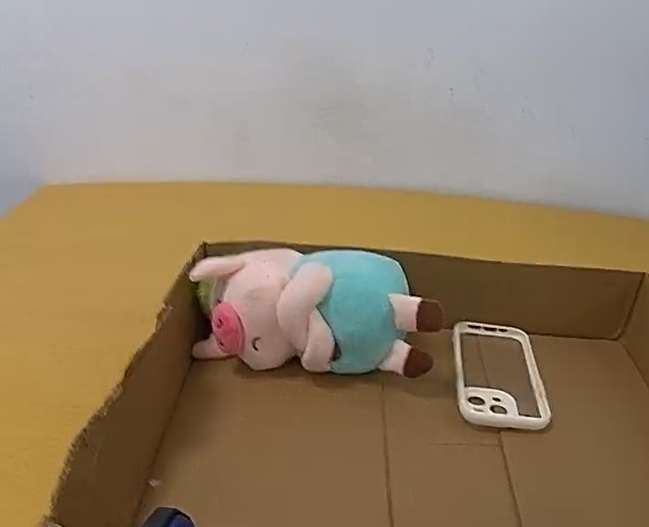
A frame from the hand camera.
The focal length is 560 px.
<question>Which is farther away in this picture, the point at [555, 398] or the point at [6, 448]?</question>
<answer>the point at [555, 398]</answer>
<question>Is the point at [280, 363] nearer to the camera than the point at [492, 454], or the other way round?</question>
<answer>the point at [492, 454]</answer>
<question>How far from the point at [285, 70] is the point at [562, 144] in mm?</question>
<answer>about 511 mm</answer>
